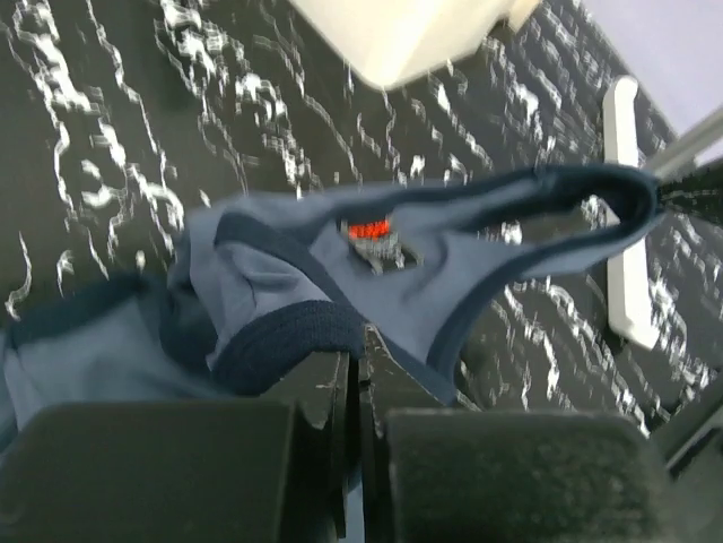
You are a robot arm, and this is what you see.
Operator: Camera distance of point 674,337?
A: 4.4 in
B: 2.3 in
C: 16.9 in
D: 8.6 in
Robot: C
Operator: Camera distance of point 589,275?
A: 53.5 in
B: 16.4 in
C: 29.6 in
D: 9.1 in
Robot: B
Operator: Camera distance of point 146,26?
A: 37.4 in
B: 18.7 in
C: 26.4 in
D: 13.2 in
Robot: D
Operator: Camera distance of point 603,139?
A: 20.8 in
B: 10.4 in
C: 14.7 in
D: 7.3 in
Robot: A
